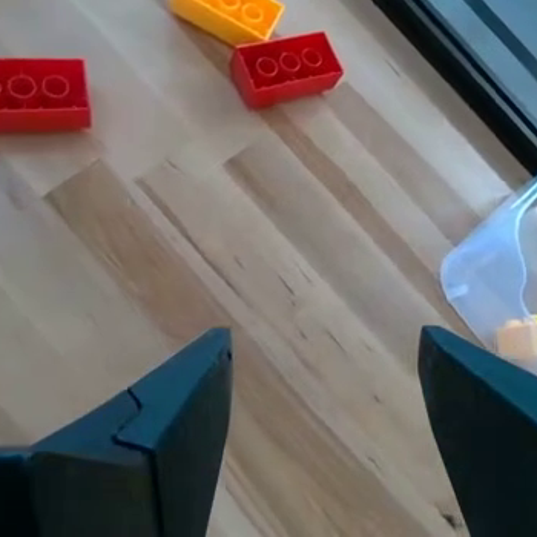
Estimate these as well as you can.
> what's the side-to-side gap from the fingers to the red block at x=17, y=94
14.8 cm left
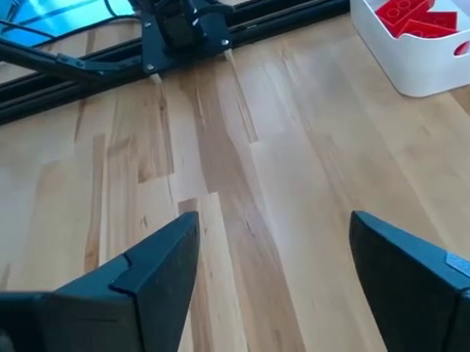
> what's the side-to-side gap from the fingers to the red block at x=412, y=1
19.0 cm right
